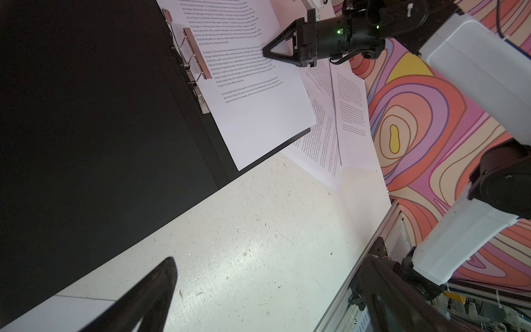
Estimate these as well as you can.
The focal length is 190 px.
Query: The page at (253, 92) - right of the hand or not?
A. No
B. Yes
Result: A.
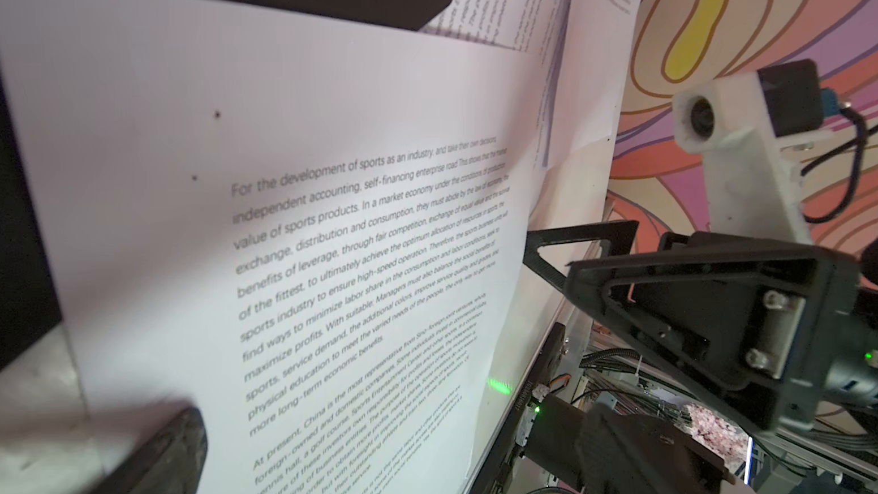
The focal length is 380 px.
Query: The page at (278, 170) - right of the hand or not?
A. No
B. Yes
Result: A.
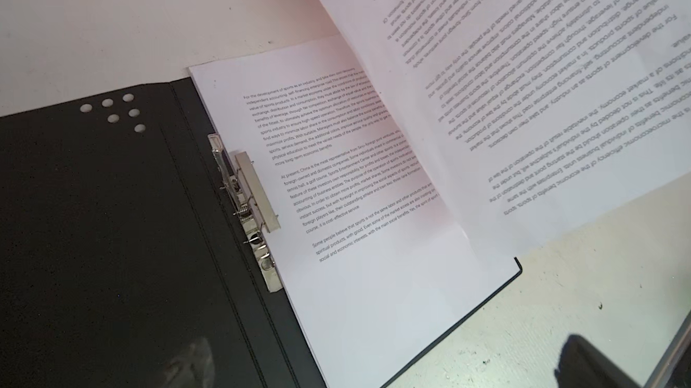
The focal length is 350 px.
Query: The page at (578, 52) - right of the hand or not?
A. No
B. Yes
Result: B.
